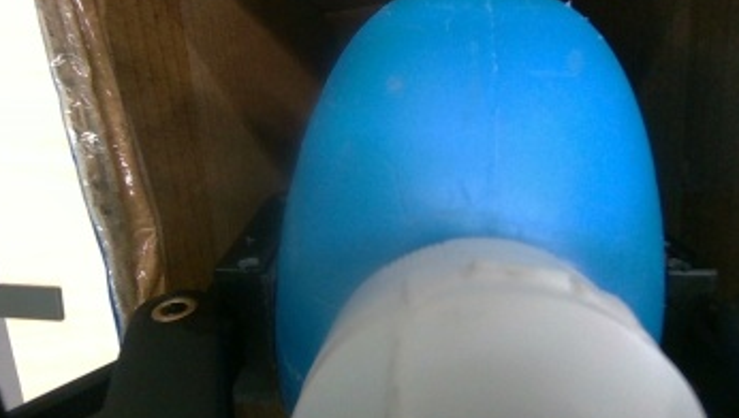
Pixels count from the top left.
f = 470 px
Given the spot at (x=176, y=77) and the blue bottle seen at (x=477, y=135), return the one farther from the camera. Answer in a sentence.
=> Comparing the blue bottle seen at (x=477, y=135) and the spot at (x=176, y=77), the more distant object is the spot at (x=176, y=77).
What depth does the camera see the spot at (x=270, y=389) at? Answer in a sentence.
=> The spot at (x=270, y=389) lies at roughly 0.091 m from the camera.
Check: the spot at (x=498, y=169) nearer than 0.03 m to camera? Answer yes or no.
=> No
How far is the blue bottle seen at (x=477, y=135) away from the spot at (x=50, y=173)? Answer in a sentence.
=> The actual distance between the blue bottle seen at (x=477, y=135) and the spot at (x=50, y=173) is close to 0.273 m.
